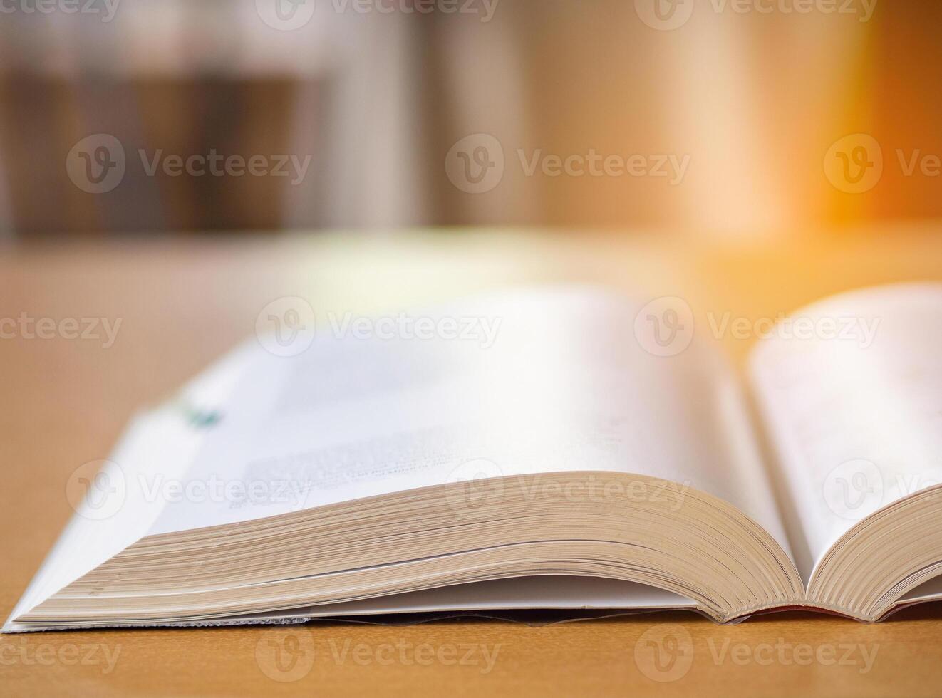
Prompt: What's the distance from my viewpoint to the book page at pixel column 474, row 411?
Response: Approx. 38.0 cm

